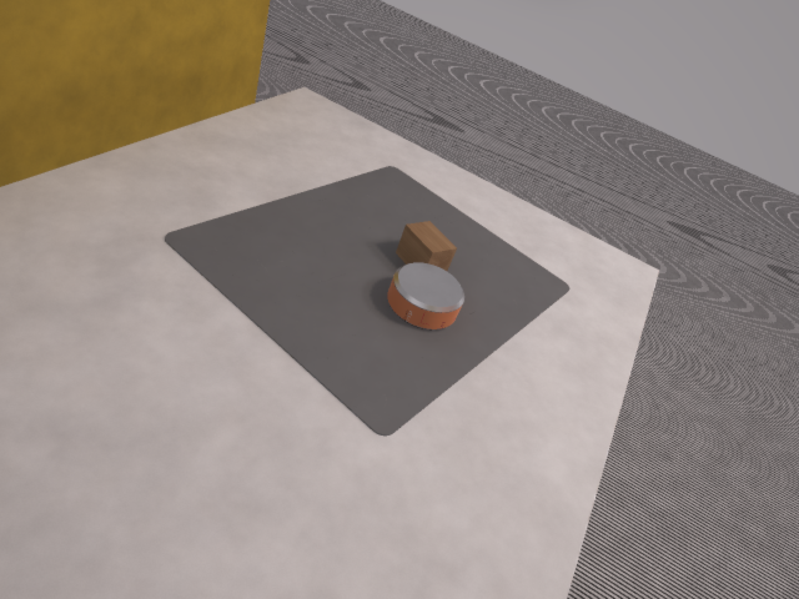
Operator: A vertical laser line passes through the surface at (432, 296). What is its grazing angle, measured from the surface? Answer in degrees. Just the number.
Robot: 90
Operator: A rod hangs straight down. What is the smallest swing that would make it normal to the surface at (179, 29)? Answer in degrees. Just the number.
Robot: 90
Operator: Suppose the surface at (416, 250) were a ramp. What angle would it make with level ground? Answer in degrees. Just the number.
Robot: 90
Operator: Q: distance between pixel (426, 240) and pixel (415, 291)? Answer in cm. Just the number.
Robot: 9.4
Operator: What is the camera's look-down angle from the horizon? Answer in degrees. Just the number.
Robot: 38
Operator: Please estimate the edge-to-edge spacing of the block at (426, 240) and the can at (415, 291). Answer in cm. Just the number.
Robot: 0.6
